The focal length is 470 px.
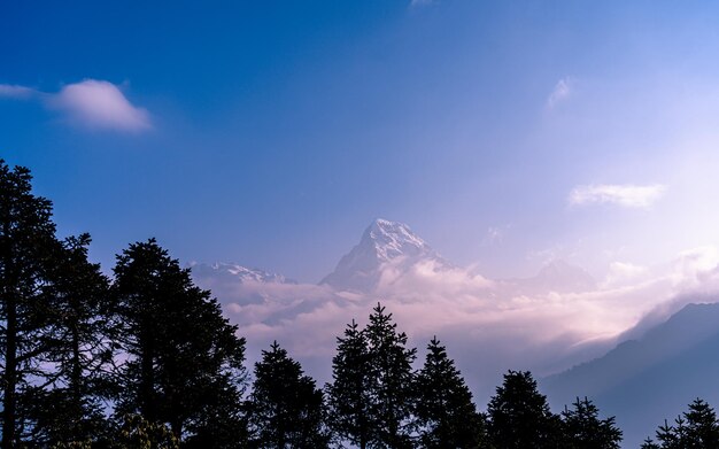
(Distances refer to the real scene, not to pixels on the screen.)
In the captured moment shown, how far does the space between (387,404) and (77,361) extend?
20131mm

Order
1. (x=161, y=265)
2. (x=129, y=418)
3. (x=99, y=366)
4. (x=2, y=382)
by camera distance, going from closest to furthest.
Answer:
(x=129, y=418) < (x=2, y=382) < (x=99, y=366) < (x=161, y=265)

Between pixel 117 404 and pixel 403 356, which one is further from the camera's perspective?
pixel 403 356

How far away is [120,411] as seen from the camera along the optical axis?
2175cm

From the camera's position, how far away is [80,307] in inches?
711

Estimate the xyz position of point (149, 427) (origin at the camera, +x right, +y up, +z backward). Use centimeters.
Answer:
(-509, -494, -1136)

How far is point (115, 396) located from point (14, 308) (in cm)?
550

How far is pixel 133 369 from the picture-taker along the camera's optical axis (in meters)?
22.8

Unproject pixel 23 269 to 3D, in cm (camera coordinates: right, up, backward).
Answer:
(-1242, -166, -1730)

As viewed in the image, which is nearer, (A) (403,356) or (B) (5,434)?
(B) (5,434)

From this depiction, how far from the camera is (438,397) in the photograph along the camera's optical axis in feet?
105

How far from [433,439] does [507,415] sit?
22.6 ft

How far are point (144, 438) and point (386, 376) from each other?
22976 mm

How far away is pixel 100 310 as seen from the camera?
18.8m

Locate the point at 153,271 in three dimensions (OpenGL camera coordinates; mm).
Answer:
(-11657, -2663, -26453)

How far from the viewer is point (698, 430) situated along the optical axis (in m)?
28.4

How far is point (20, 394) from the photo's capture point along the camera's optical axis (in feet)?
53.4

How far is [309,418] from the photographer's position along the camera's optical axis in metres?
35.4

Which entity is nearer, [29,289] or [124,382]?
[29,289]

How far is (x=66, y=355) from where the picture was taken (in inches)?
694

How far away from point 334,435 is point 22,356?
2230 cm

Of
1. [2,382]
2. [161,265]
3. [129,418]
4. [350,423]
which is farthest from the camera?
[350,423]

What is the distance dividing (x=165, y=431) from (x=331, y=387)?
23.3 m
